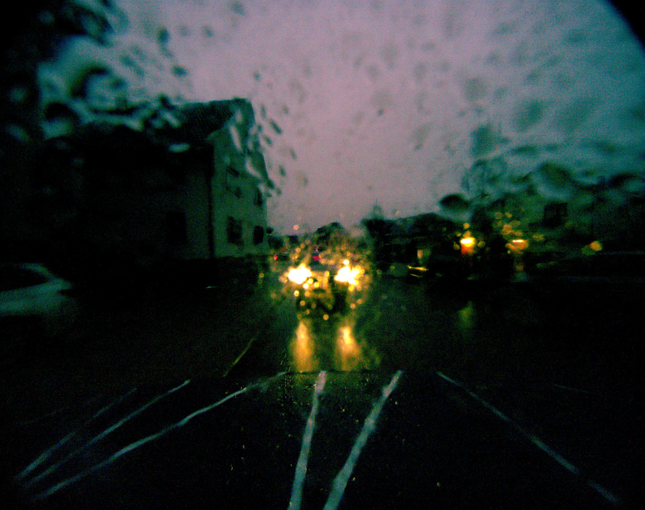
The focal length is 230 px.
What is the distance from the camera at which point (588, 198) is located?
20.2 metres

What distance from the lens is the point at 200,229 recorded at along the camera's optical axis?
10.7 meters

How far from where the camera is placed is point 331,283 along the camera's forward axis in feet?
22.8

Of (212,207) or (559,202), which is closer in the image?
(212,207)

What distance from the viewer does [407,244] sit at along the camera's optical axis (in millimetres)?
44337

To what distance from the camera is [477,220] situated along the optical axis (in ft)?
30.0

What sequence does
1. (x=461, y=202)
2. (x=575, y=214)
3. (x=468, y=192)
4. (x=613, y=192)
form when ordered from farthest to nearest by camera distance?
(x=613, y=192), (x=575, y=214), (x=461, y=202), (x=468, y=192)

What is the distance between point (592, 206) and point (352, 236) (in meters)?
60.1

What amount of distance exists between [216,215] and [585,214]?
30363 mm

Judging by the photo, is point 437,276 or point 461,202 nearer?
point 461,202

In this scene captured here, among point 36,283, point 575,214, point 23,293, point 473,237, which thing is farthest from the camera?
point 575,214

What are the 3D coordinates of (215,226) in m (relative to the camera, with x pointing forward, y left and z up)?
(10.71, 5.12, 1.47)

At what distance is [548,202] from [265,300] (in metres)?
29.8

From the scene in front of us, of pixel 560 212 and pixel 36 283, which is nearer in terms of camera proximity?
pixel 36 283

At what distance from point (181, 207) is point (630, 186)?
17.3 m

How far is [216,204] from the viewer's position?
35.6ft

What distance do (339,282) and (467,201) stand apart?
6.82 m

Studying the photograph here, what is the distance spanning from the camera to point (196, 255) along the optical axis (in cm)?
1079

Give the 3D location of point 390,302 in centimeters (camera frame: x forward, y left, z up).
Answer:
(752, -222, -151)

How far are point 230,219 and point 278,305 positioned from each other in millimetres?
7027

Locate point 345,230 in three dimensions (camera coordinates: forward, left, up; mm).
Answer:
(77215, -7410, 9001)

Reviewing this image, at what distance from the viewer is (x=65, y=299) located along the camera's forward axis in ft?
11.7

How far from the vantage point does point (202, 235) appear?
35.1 ft
